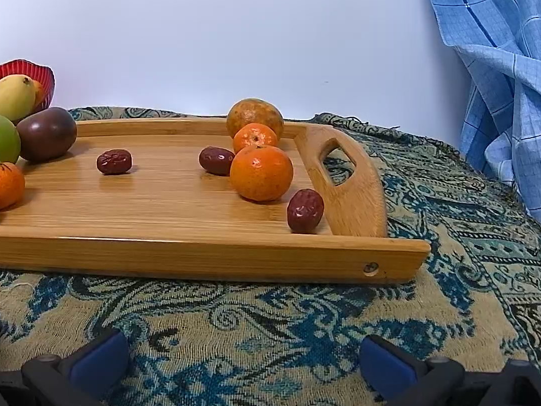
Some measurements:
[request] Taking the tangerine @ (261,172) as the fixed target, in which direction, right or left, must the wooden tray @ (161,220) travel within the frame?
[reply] Right
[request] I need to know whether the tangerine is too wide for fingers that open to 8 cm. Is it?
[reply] No
